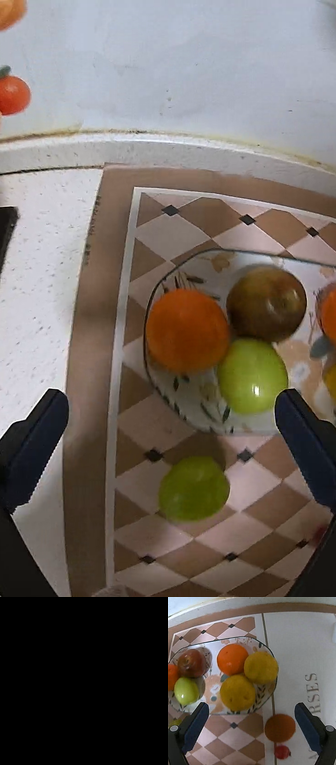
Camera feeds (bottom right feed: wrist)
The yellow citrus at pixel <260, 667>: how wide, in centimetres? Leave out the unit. 5.7
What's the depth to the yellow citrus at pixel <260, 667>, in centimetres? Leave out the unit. 18.3
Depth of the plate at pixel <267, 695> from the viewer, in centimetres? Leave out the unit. 21.4
